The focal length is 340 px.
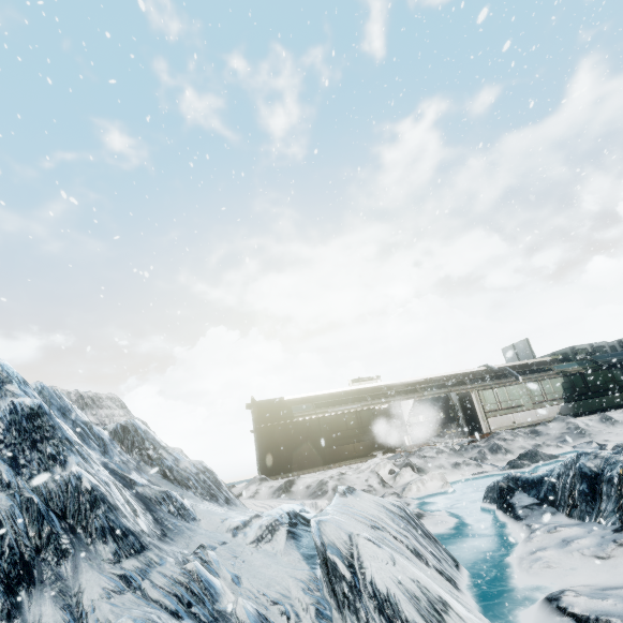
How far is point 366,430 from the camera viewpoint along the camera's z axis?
20.0 metres

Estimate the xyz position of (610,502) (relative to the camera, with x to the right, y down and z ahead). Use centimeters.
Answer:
(564, 364, 627)

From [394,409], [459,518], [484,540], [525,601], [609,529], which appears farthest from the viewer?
[394,409]

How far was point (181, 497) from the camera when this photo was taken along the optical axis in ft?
22.5

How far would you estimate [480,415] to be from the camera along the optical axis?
2166 cm

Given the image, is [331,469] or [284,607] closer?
[284,607]

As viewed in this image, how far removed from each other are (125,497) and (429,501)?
10.2m

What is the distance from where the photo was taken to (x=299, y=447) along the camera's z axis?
19.0 metres

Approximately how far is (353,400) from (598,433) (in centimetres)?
1453

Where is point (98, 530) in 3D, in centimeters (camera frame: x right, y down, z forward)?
(-295, 306, 466)

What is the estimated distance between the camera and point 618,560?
4850mm

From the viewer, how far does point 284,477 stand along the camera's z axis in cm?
1762

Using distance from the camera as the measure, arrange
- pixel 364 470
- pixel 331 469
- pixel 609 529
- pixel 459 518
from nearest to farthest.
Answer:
1. pixel 609 529
2. pixel 459 518
3. pixel 364 470
4. pixel 331 469

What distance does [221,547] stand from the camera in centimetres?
568

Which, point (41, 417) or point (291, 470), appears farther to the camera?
point (291, 470)

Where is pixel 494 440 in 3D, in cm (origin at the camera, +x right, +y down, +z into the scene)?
(941, 672, 1724)

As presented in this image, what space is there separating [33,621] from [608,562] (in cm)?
755

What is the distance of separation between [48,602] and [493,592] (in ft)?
20.3

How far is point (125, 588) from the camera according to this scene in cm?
404

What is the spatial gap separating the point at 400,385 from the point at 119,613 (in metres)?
22.2

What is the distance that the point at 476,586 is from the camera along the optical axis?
5384 mm

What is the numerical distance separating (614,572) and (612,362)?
26020 mm

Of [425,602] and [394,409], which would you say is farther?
[394,409]
